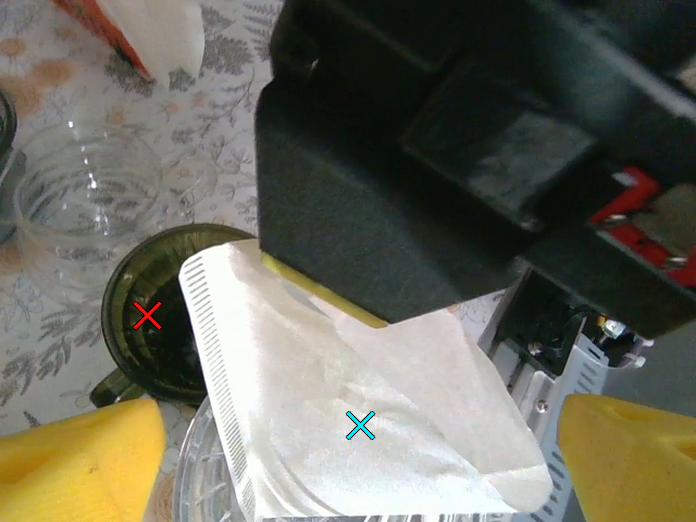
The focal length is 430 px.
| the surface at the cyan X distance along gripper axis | 2 cm |
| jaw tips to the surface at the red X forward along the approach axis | 14 cm |
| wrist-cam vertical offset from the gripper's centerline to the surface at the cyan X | Down 3 cm |
